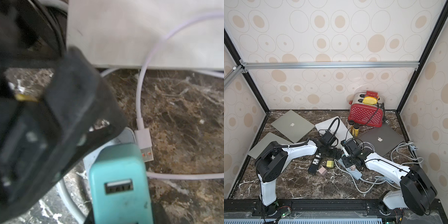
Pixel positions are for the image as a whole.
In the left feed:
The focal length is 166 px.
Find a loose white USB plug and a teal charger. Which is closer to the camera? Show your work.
Loose white USB plug: pixel (144, 143), depth: about 15.0 cm
Teal charger: pixel (123, 201), depth: about 7.0 cm
Comparison: 7.0 < 15.0
Closer: teal charger
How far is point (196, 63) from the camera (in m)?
0.143
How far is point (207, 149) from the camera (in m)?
0.155
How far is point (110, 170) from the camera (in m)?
0.071
